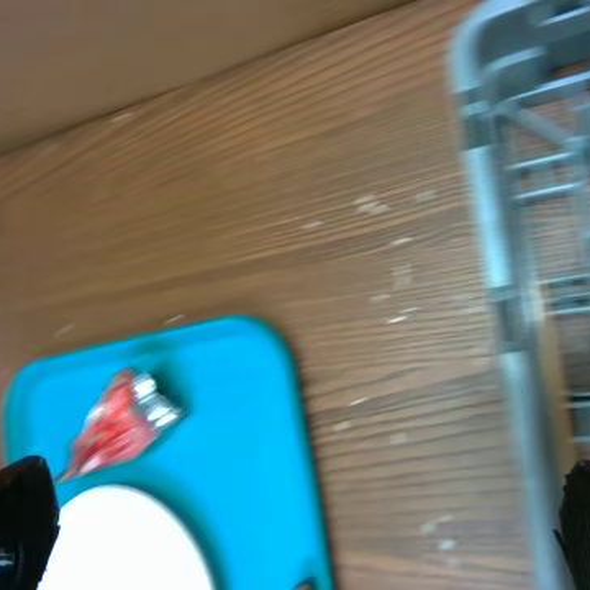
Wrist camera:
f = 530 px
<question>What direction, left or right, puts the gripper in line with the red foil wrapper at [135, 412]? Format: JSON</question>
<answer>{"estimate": "left"}</answer>
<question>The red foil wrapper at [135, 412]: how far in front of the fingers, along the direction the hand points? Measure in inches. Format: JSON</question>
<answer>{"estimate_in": 9.8}</answer>
